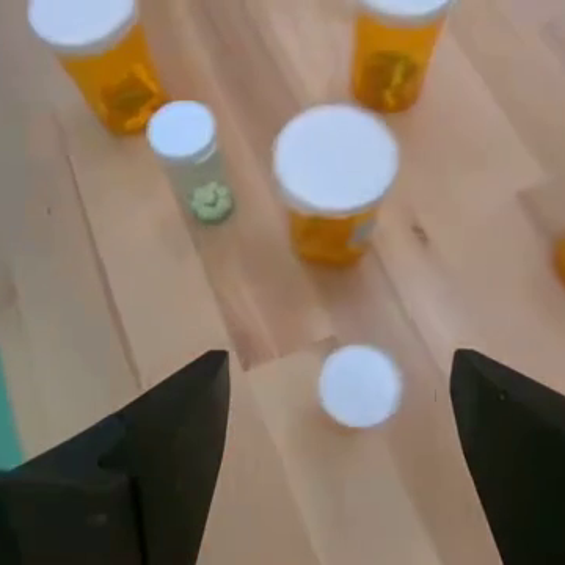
If you read the image row by row starting at the bottom edge, which of the small amber medicine bottle @ (88, 29) or the white cap @ (336, 146) comes up first? Answer in JSON.
Answer:
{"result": "the white cap"}
Counting objects from the left edge of the photo, would the white cap @ (336, 146) be counted before the small amber medicine bottle @ (88, 29)? Answer in JSON.
Answer:
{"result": "no"}
After rotating the image 180 degrees, does the small amber medicine bottle @ (88, 29) appear to the left of the white cap @ (336, 146)? Answer in JSON.
Answer:
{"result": "no"}
